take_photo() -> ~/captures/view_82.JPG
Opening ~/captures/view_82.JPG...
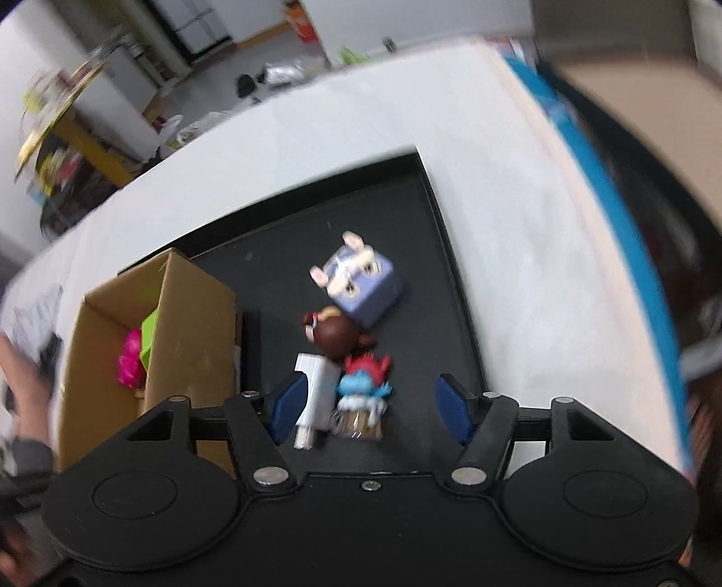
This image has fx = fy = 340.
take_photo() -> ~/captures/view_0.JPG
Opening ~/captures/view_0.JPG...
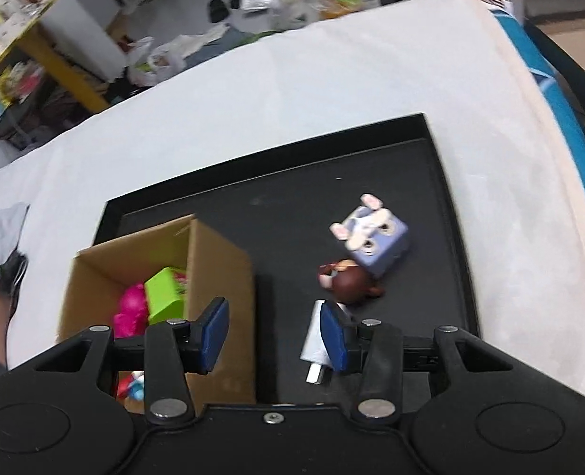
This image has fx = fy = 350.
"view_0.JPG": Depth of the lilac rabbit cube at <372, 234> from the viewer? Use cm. 26.8 cm.
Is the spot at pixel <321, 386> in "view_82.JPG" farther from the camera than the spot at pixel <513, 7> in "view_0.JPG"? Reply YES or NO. NO.
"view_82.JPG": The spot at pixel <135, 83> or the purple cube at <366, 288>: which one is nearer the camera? The purple cube at <366, 288>.
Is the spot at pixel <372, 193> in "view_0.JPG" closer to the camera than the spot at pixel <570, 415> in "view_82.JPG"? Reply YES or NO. NO.
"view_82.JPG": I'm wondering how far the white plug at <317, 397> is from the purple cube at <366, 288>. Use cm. 7.8 cm.
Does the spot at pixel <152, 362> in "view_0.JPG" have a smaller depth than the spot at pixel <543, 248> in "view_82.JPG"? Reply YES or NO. YES.
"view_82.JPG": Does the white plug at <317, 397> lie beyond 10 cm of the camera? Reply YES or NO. YES.
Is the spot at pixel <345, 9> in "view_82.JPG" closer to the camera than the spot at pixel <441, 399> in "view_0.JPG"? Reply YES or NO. NO.
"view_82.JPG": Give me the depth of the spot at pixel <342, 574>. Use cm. 3.5 cm.
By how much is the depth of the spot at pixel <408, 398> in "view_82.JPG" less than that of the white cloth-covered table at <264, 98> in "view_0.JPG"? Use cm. 22.7 cm.
